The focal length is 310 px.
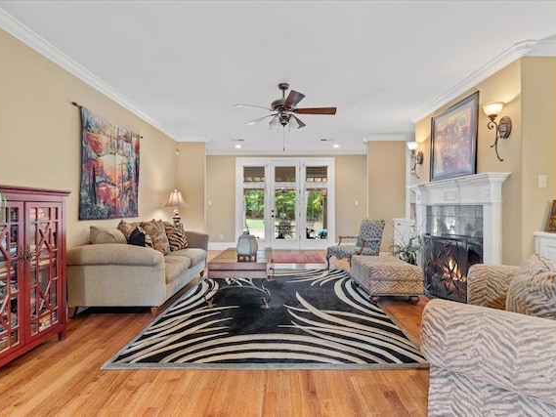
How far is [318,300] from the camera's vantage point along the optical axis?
3.60 metres

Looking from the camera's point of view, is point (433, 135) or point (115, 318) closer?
point (115, 318)

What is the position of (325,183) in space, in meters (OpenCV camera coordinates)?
(1.20, -0.64, 7.73)

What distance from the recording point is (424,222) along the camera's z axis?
176 inches

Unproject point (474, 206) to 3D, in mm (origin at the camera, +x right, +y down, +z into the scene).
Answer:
(2171, -21, 3379)

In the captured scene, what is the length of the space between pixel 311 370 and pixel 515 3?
2.98 m

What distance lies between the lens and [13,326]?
211cm

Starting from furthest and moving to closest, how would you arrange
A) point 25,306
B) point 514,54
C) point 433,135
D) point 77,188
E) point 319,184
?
point 319,184
point 433,135
point 77,188
point 514,54
point 25,306

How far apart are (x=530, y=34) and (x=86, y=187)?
4.60 metres

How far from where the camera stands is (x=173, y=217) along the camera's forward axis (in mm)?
6045

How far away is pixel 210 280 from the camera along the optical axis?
391 centimetres

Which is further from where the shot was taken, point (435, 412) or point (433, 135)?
point (433, 135)

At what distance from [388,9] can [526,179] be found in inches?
80.3

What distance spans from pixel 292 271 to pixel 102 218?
9.49ft

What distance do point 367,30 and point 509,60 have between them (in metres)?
1.57

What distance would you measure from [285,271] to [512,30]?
4.06 metres

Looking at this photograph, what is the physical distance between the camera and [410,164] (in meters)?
5.90

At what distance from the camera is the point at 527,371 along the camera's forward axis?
3.26ft

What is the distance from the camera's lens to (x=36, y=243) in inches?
91.6

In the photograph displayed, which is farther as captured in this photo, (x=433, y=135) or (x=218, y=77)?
(x=433, y=135)

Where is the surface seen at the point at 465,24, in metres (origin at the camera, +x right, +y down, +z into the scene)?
(1.52, -1.48, 2.47)

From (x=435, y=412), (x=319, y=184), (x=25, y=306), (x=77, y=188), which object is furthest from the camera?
(x=319, y=184)

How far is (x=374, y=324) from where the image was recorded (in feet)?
9.39
